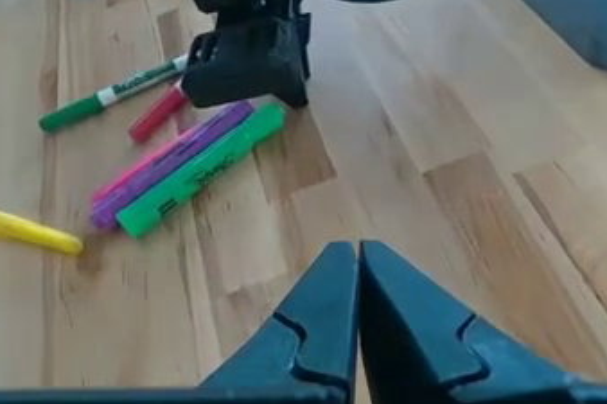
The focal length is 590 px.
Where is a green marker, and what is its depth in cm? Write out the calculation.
Position in the image: (176, 189)
Opposite edges: (124, 229), (280, 108)
Size in pixels = sqrt((280 - 124)**2 + (229 - 108)**2) = 197 px
Actual size ~ 11.9 cm
Depth = focal length * actual size / size in pixels = 590 * 11.9 / 197 = 35.6 cm
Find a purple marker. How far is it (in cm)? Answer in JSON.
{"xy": [128, 193], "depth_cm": 35.1}
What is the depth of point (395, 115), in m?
0.36
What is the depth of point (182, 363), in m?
0.29
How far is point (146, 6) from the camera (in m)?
0.50
